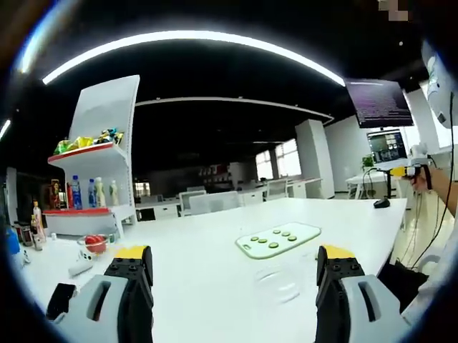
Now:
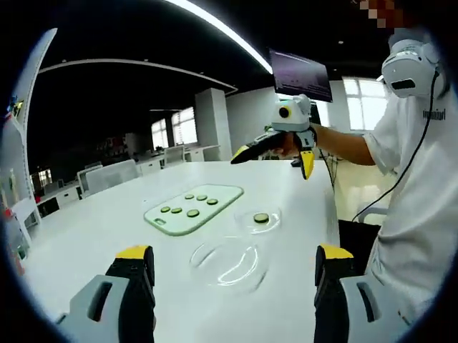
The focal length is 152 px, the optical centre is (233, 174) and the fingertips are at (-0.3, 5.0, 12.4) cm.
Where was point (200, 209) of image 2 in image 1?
[280, 243]
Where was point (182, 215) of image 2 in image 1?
[265, 245]
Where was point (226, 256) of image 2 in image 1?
[282, 278]
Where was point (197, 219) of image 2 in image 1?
[275, 249]
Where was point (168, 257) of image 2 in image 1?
[242, 272]
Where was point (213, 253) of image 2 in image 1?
[275, 274]
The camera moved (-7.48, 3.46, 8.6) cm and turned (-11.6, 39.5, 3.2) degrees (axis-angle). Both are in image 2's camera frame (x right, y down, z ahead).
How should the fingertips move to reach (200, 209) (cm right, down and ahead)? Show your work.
Match in image 1: (280, 243)
Lens distortion: too large to triangulate
Estimated depth ≈ 37.5 cm
Right of the camera ≈ -8.6 cm
Down from the camera ≈ 9.1 cm
From the fingertips = (right, down, depth) - fingertips = (-8.6, 9.1, 37.5) - (-0.3, 5.0, 12.4) = (-8.3, 4.1, 25.1) cm
Would the fingertips close on that exact spot? no
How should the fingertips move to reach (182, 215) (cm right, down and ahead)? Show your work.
Match in image 1: (265, 245)
Lens distortion: too large to triangulate
Estimated depth ≈ 35.3 cm
Right of the camera ≈ -12.8 cm
Down from the camera ≈ 10.3 cm
From the fingertips = (right, down, depth) - fingertips = (-12.8, 10.3, 35.3) - (-0.3, 5.0, 12.4) = (-12.5, 5.3, 22.9) cm
Would the fingertips close on that exact spot? no
